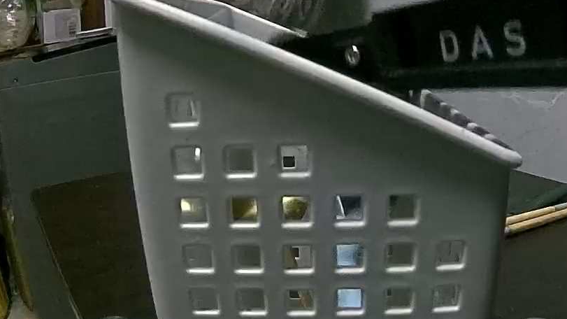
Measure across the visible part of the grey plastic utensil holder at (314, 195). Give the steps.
Physical span: about 7.2 cm
Opposite edges: (140, 215), (505, 210)
Span in the image = sqrt((505 - 140)^2 + (215 - 210)^2) = 365 px
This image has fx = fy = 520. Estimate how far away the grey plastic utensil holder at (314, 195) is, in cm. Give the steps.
Depth = focal length * physical span / span in the image = 520 * 7.2 / 365 = 10.3 cm
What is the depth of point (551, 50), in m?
0.08
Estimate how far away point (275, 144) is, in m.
0.09
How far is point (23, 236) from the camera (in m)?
1.11
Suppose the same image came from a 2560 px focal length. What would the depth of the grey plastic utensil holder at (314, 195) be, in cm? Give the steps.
Depth = focal length * physical span / span in the image = 2560 * 7.2 / 365 = 50.5 cm
